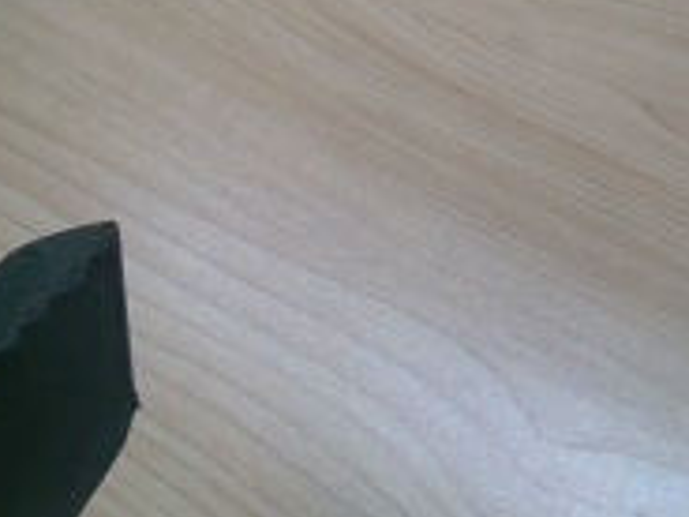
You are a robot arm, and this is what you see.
From where this photo was taken, how far away is the point at 615,39? Roughly is fine. 0.26 m from the camera.
Is the point at 155,346 less than 0.42 m from the camera? yes
The point at 387,455 and the point at 263,110: which of them is farther from the lens? The farther one is the point at 263,110.
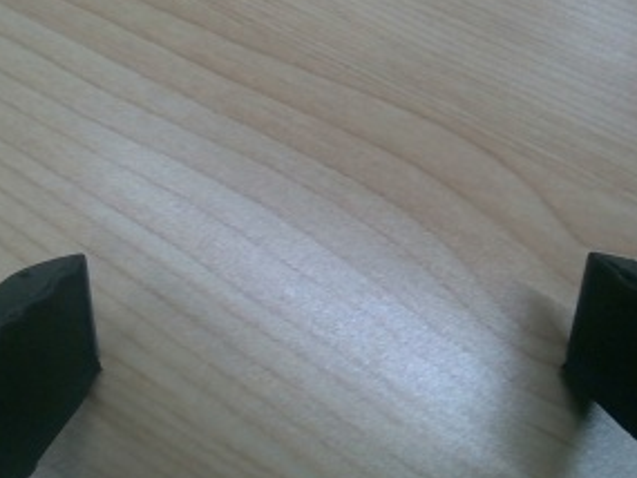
From where this photo was taken, how far away is the point at 296,161? Roughly is fine. 0.11 m from the camera.
Is the point at 470,331 less than 0.04 m from the camera? no
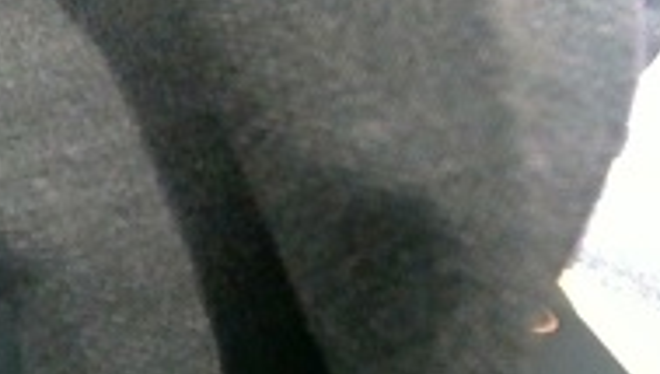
From where this photo was taken, how far away is the point at 85,218? Roughly is fine. 0.06 m from the camera.
Is the point at 116,183 less than 0.04 m from the camera? no
